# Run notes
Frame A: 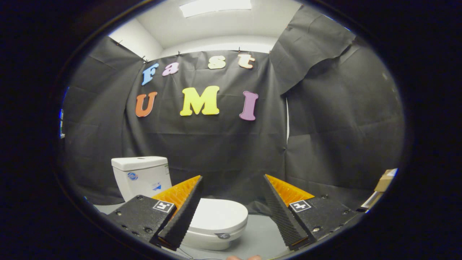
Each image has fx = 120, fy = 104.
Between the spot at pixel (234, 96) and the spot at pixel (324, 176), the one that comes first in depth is the spot at pixel (324, 176).
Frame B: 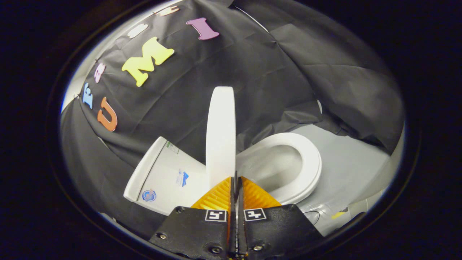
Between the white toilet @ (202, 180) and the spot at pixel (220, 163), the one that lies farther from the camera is the white toilet @ (202, 180).
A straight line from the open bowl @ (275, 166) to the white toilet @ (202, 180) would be 34 centimetres long.
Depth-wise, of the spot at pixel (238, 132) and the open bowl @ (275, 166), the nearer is the open bowl @ (275, 166).
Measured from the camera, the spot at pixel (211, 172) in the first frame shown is 107 centimetres away.
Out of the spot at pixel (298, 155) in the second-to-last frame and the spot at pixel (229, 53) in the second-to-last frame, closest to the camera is the spot at pixel (298, 155) in the second-to-last frame.
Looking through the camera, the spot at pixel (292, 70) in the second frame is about 72 centimetres away.
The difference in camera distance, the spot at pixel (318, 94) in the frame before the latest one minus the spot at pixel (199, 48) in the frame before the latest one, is -52 centimetres.
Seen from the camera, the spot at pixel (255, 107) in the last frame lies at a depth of 99 centimetres.
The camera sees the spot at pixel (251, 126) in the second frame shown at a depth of 109 centimetres.
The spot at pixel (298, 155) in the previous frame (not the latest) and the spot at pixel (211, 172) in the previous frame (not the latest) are 81 centimetres apart.
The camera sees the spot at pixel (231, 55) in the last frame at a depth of 67 centimetres.
